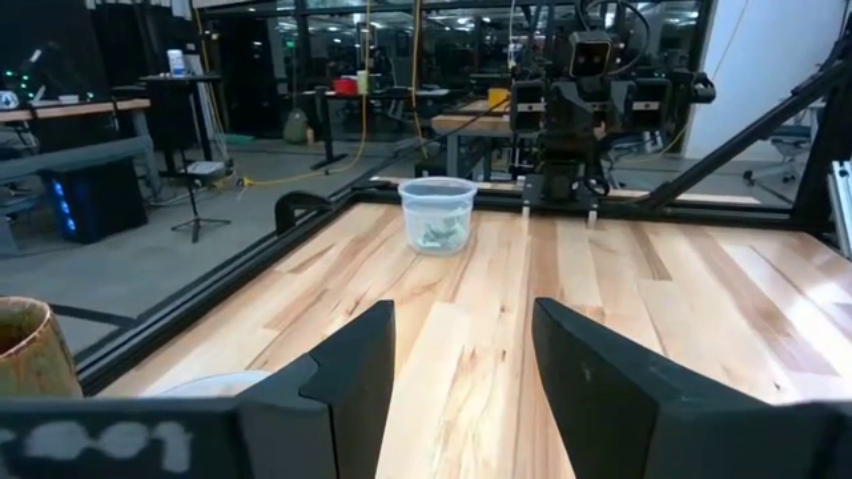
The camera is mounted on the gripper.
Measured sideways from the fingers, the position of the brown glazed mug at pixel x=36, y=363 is 21.1 centimetres left.
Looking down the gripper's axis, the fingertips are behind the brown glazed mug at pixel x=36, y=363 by 8.7 centimetres.
